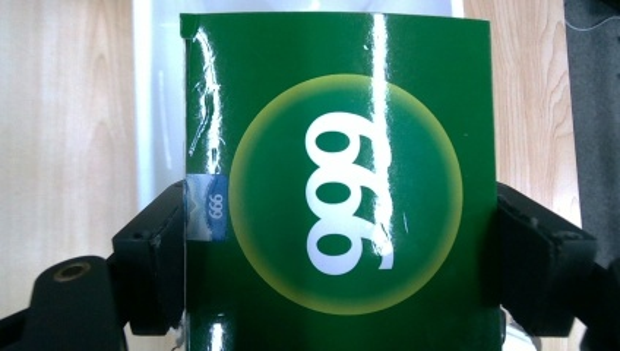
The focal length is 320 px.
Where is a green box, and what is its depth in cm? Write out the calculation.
Pixel: (342, 259)
Opposite edges: (186, 185), (494, 179)
Size in pixels = √((494 - 186)² + (185 - 179)²) = 308 px
Actual size ≈ 7.5 cm
Distance from the camera = focal length · actual size / size in pixels = 320 · 7.5 / 308 = 7.8 cm
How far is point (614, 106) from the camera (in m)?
1.105
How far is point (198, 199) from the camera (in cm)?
7.6
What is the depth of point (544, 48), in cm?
34.1
